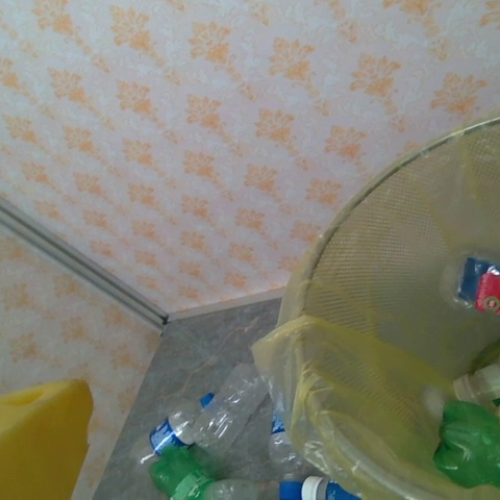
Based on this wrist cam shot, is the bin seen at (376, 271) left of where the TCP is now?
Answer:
No
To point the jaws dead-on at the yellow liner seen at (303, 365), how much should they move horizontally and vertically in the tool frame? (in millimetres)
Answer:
4 millimeters to the right / 102 millimeters down
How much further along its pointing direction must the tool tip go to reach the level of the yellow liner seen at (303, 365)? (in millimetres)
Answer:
124 millimeters
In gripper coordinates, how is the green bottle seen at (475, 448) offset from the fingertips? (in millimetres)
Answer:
129 millimeters to the right / 188 millimeters down / 131 millimeters forward
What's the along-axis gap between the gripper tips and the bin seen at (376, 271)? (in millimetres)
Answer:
232 millimeters
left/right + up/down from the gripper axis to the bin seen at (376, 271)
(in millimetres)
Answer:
67 millimeters to the right / 97 millimeters down
